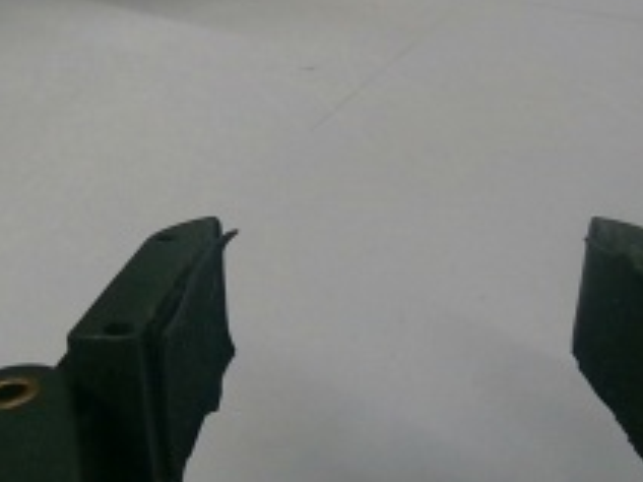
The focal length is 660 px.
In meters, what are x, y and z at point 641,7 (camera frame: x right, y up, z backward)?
(0.141, 0.102, -0.285)

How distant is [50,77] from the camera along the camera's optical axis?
28.7 cm

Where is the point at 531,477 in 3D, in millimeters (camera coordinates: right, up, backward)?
(43, -48, -133)

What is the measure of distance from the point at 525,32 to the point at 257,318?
0.18 m

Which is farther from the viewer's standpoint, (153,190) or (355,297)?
(153,190)

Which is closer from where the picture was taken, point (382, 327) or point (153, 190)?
point (382, 327)

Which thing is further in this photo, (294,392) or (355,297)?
(355,297)

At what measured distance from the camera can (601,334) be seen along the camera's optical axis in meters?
0.09

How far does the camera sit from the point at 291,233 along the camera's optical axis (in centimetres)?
19.6

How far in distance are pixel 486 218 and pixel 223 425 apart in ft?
0.31

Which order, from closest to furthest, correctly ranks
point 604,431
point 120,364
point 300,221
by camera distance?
point 120,364 < point 604,431 < point 300,221

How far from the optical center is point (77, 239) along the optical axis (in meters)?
0.20

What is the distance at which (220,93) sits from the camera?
0.26m

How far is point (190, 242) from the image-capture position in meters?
0.09

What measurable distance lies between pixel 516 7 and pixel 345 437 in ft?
0.75

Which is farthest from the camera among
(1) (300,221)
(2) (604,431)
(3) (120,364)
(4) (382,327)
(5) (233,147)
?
(5) (233,147)

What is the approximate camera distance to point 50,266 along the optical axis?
0.641 ft

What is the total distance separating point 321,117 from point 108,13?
157 mm

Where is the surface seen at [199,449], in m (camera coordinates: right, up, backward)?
(-0.026, -0.045, -0.145)

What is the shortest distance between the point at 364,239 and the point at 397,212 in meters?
0.02

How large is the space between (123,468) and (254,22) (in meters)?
0.27

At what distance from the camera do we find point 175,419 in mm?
76

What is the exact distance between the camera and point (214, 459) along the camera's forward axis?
0.14m
